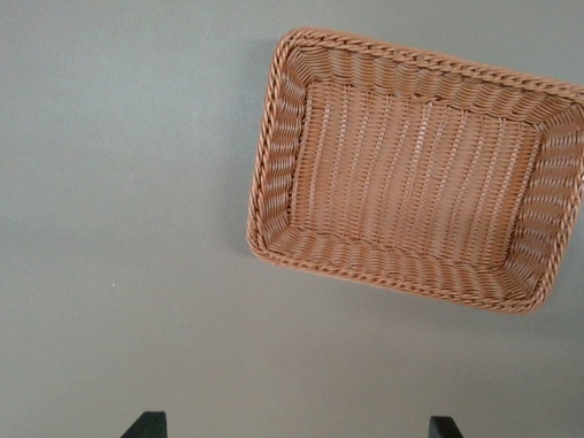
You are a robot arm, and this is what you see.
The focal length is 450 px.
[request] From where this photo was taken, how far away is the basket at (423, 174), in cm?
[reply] It's about 52.4 centimeters away.
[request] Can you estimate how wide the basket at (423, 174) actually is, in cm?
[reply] 34.1 centimeters wide.
